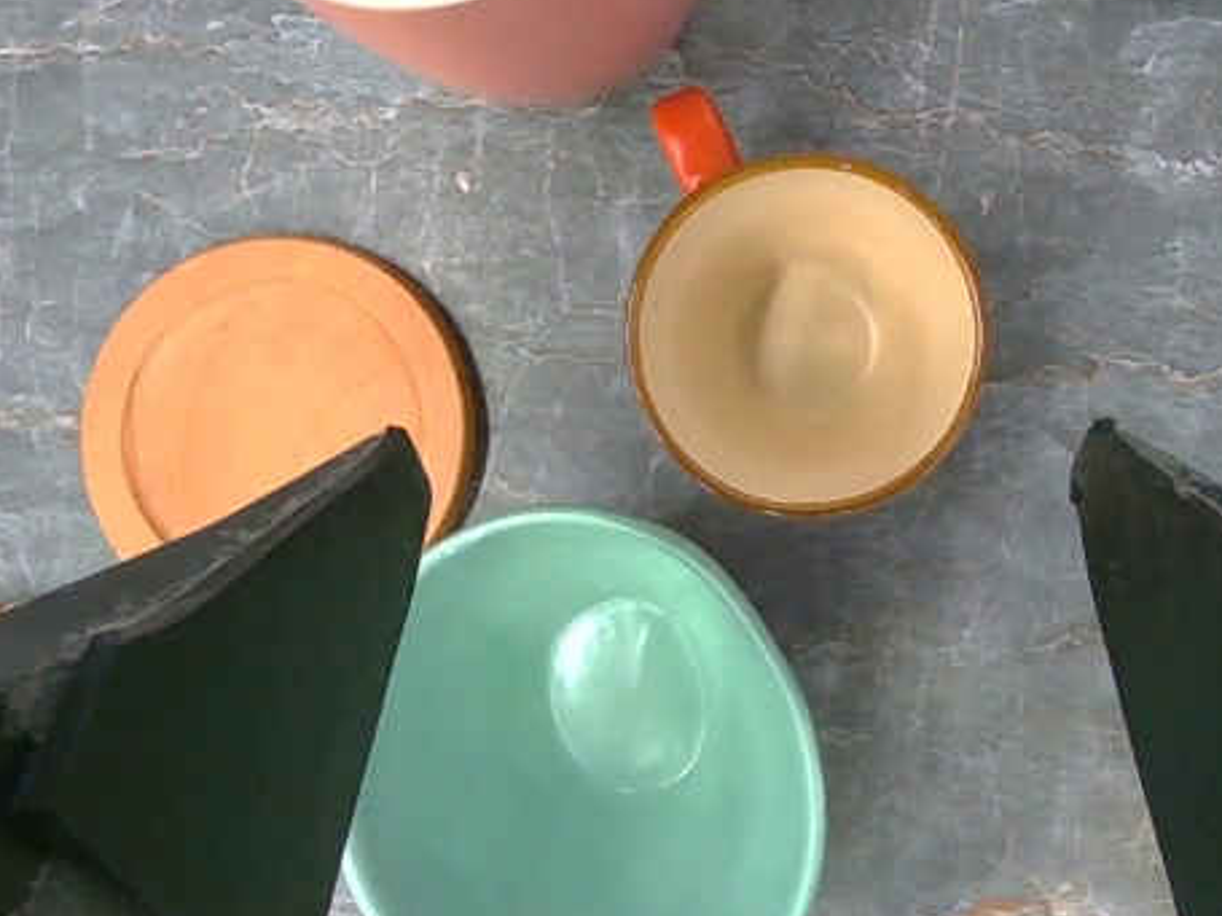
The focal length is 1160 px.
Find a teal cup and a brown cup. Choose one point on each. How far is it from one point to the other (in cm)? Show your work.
Teal cup: pixel (586, 817), depth ≈ 24.6 cm
Brown cup: pixel (809, 310), depth ≈ 25.7 cm
Difference across the image ≈ 11.8 cm
Depth difference = 25.7 − 24.6 = 1.1 cm
Total distance = √(difference across the image² + depth difference²) = √(11.8² + 1.1²) = 11.9 cm
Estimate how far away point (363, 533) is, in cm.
12.6
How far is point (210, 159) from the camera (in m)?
0.270
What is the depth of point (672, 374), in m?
0.211
